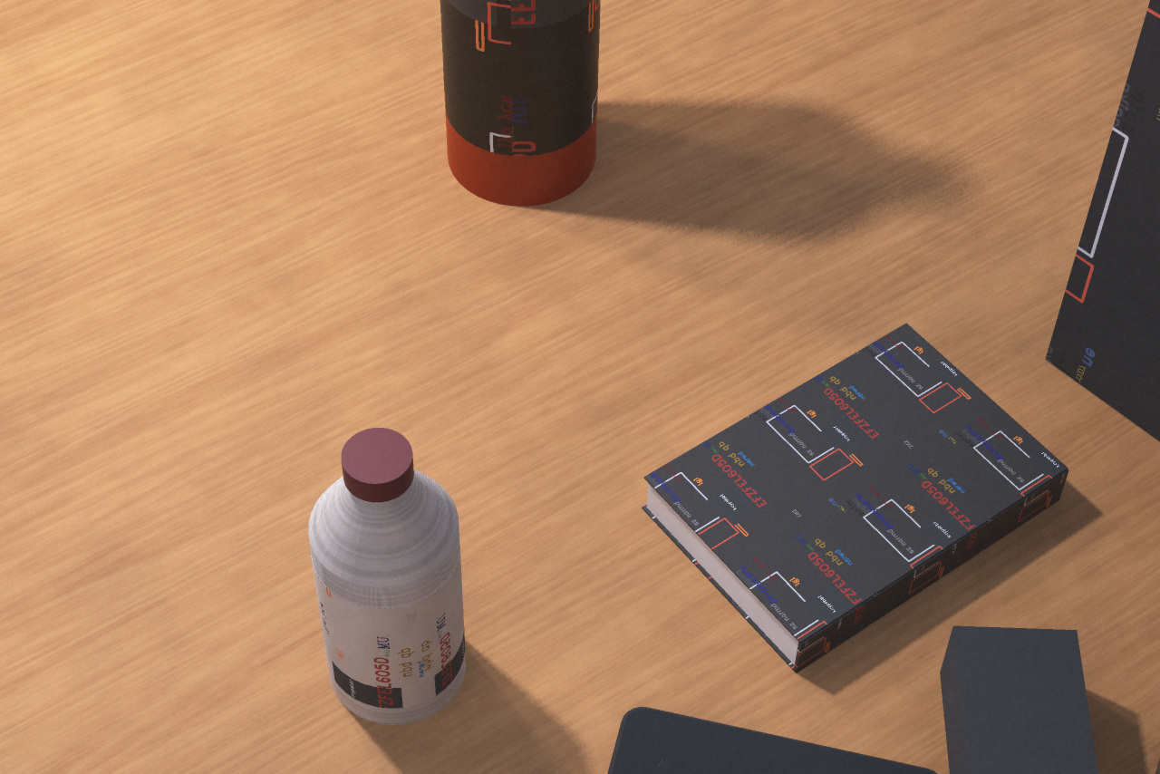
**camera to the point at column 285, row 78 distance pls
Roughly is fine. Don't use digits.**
one hundred twenty-five centimetres

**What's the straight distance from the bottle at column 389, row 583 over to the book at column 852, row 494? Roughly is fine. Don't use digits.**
twenty-six centimetres

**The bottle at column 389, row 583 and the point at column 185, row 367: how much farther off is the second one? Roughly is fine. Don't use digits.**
twenty-three centimetres

